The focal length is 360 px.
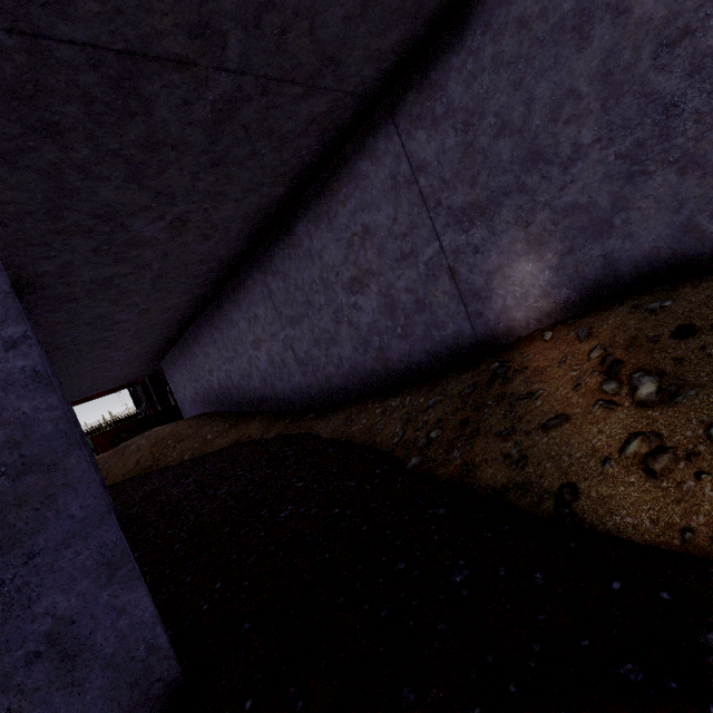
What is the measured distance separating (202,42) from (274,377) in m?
6.31

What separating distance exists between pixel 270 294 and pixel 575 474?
6219 mm

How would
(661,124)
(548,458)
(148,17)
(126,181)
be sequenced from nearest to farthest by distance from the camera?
(548,458)
(148,17)
(661,124)
(126,181)

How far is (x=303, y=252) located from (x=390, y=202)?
202cm

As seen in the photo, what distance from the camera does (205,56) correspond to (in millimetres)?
2576

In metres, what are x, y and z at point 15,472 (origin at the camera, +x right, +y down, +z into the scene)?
(-1.38, 0.47, 1.44)

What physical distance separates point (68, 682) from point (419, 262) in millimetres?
4178

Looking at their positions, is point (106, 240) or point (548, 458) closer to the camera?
point (548, 458)

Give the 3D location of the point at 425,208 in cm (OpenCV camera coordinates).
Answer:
(76, -164, 396)

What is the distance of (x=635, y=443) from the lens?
67.3 inches

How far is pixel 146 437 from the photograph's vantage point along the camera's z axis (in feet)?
37.9

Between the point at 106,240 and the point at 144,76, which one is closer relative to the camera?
the point at 144,76

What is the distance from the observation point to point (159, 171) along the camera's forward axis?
359 cm

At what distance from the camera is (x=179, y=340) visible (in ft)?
42.1

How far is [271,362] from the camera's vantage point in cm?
802

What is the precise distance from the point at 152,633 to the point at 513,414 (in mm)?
2421

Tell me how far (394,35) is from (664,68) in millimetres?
2040

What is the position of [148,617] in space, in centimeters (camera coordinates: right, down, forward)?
(-93, 117, 160)

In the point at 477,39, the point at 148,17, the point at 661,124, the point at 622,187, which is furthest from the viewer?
the point at 477,39

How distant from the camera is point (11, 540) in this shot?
1396 mm

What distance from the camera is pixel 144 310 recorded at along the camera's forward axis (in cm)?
782

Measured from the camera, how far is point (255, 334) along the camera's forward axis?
26.7 ft

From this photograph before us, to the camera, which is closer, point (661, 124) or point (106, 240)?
point (661, 124)
